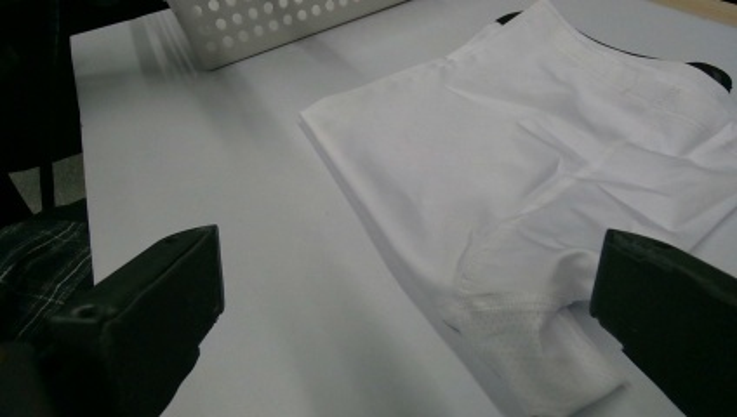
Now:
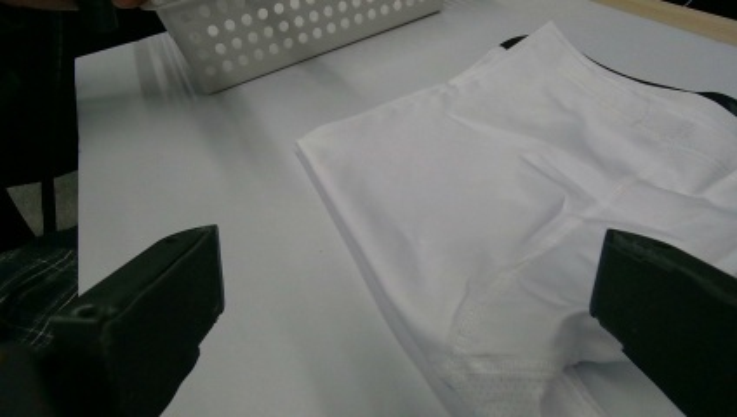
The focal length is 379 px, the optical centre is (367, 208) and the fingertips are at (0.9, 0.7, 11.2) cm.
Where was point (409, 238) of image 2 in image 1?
[413, 199]
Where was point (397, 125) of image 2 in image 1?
[397, 97]
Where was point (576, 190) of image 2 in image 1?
[569, 153]
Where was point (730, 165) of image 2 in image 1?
[713, 129]
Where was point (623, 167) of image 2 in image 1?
[613, 132]
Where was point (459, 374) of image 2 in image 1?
[464, 313]
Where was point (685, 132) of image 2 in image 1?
[672, 99]
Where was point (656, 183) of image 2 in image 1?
[644, 145]
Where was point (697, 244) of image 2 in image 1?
[681, 198]
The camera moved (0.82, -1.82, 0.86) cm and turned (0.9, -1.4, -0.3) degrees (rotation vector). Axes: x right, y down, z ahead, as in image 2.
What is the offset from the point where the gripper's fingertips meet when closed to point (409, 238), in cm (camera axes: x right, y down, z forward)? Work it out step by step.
Same point in image 1: (413, 199)
Lens distortion: small
Without the rotation = (413, 199) rotated by (-0.9, 1.4, 0.3) degrees = (422, 205)
Shift in y = 205 - 238 = -33 px
Pixels from centre = 205 - 208 = -3 px
Depth = (focal length * move down - pixels from centre * move ahead) / shift = (379 * (-1.82) - (-3) * 0.86) / (-33) = (-689.78 - (-2.58)) / (-33) = -687.2 / (-33) = 20.8 cm
Right of the camera = (x - centre x) * depth / focal length = (409 - 367) * 20.8 / 379 = 2.3 cm
Down from the camera = (y - centre y) * depth / focal length = (238 - 208) * 20.8 / 379 = 1.6 cm
Offset = (right, down, depth) - fingertips = (2.3, 1.6, 20.8) - (0.9, 0.7, 11.2) = (1.4, 0.9, 9.6) cm
Between the fingers? no
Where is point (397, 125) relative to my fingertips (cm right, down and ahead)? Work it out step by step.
Same point in image 1: (397, 97)
Lens distortion: small
Without the rotation = (397, 97) rotated by (-0.9, 1.4, 0.3) degrees = (407, 103)
Shift in y = 103 - 125 = -22 px
Pixels from centre = 103 - 208 = -105 px
Depth = (focal length * move down - pixels from centre * move ahead) / shift = (379 * (-1.82) - (-105) * 0.86) / (-22) = (-689.78 - (-90.3)) / (-22) = -599.48 / (-22) = 27.2 cm
Right of the camera = (x - centre x) * depth / focal length = (397 - 367) * 27.2 / 379 = 2.2 cm
Down from the camera = (y - centre y) * depth / focal length = (125 - 208) * 27.2 / 379 = -6.0 cm
Offset = (right, down, depth) - fingertips = (2.2, -6.0, 27.2) - (0.9, 0.7, 11.2) = (1.3, -6.7, 16.0) cm
Between the fingers? no
